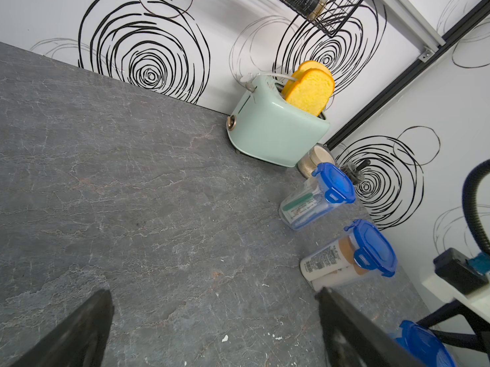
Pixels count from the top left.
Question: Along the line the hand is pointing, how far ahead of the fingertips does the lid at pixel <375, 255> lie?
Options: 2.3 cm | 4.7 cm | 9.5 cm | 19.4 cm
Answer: 19.4 cm

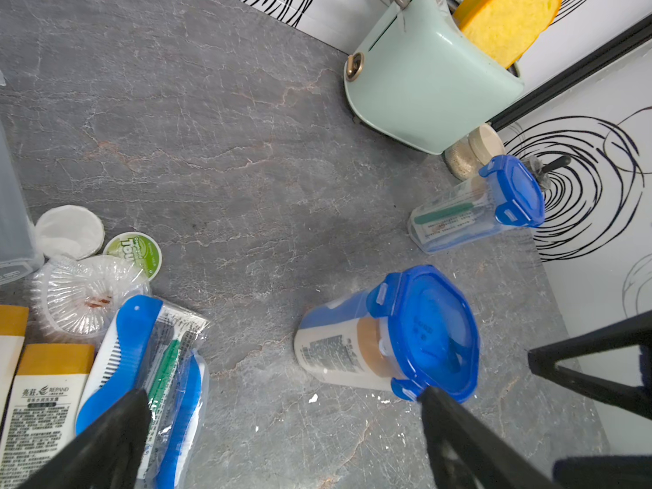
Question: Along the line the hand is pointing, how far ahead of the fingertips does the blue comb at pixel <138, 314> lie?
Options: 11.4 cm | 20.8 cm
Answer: 11.4 cm

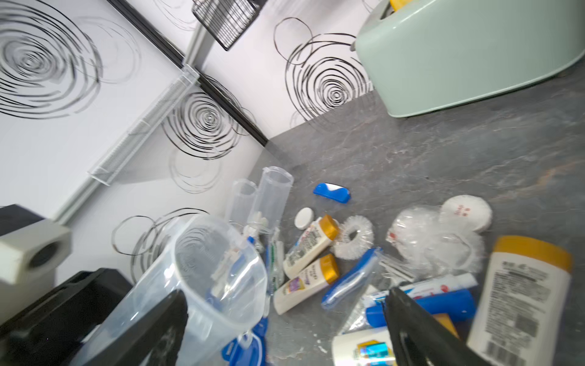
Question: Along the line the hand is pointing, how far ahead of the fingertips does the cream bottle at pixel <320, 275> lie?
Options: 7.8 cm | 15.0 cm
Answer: 15.0 cm

